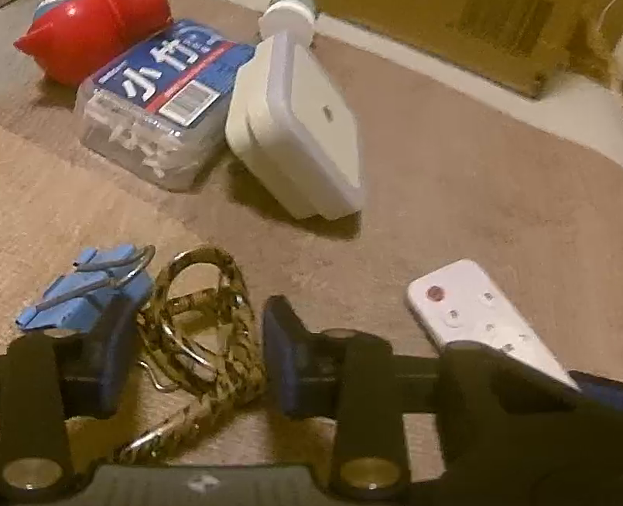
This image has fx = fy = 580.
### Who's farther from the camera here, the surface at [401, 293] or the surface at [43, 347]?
surface at [401, 293]

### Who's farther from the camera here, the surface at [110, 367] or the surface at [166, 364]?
surface at [166, 364]

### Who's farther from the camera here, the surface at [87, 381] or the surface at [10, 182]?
surface at [10, 182]

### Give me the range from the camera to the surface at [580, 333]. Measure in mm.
240

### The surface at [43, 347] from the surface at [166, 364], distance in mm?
76

